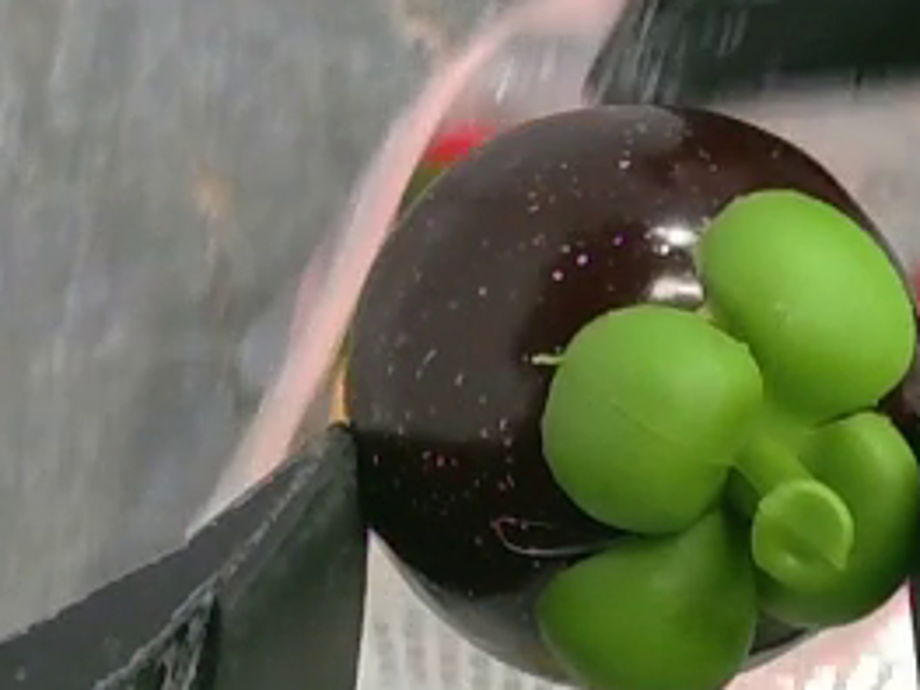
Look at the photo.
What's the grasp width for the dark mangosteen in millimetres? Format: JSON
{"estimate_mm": 59}
